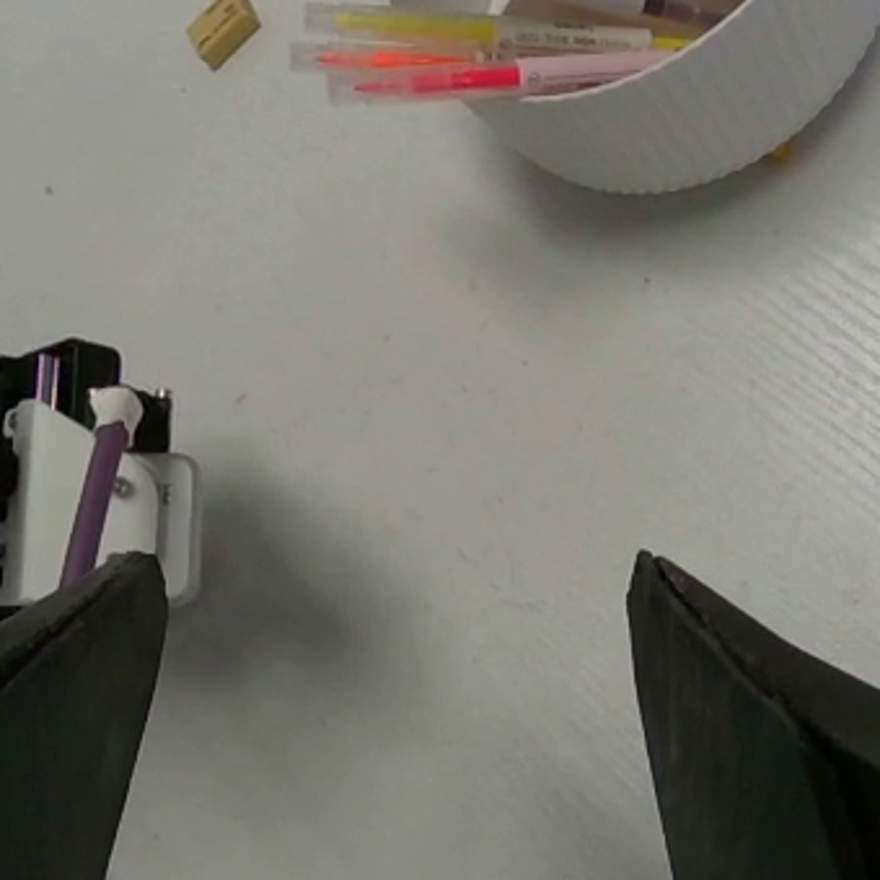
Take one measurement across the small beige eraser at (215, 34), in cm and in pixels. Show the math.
Physical size ≈ 3.4 cm
Edge pixels: (198, 53), (247, 3)
Apparent size = √((247 − 198)² + (53 − 3)²) = 70 px
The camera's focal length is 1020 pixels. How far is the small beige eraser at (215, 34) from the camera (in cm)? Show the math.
Depth = focal length × physical size ÷ apparent size = 1020 × 3.4 ÷ 70 = 49.5 cm
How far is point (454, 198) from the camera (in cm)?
41.0
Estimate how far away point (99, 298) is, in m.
0.514
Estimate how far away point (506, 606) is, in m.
0.367
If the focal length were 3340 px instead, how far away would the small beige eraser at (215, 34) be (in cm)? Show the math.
Depth = focal length × physical size ÷ apparent size = 3340 × 3.4 ÷ 70 = 162.2 cm
